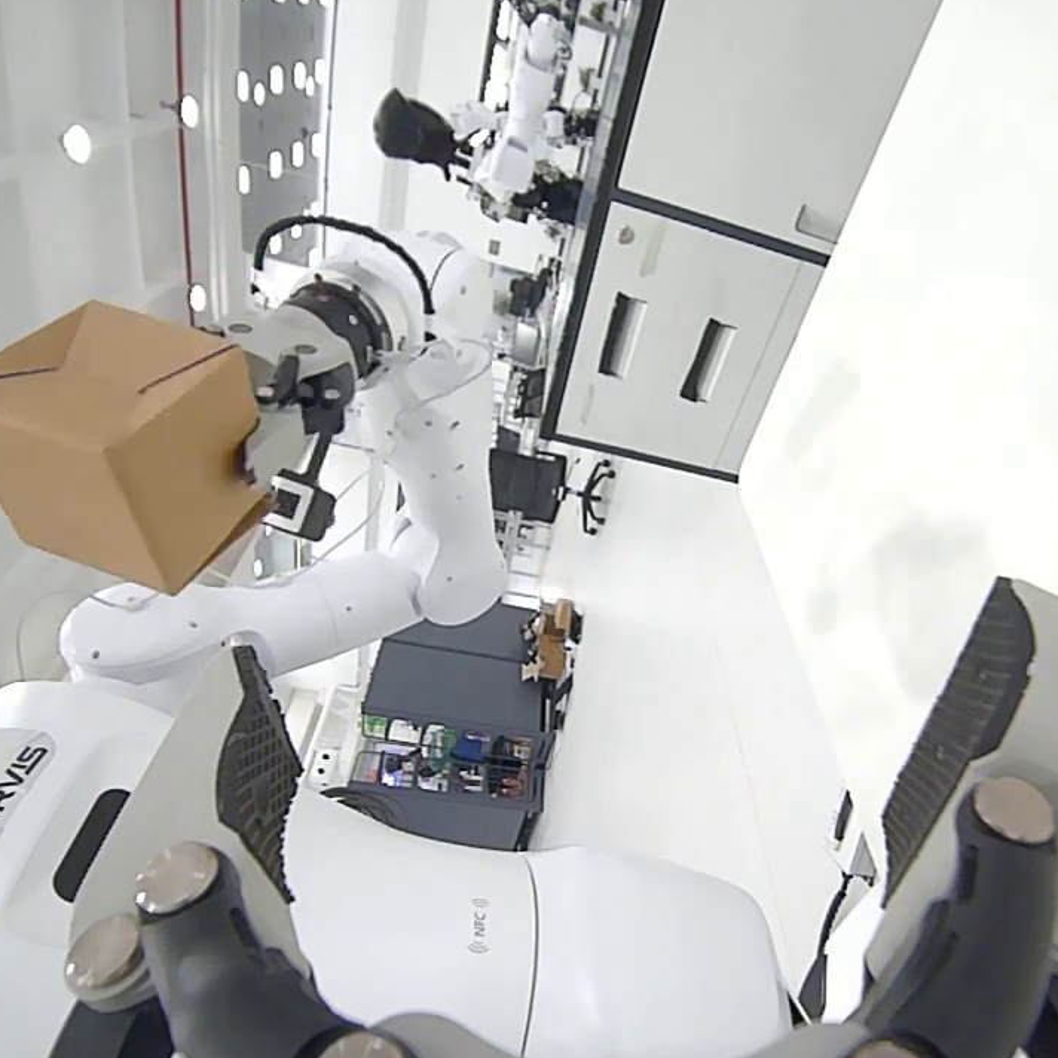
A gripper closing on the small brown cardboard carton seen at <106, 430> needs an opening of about 0.117 m.
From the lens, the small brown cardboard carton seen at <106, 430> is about 0.258 m away.
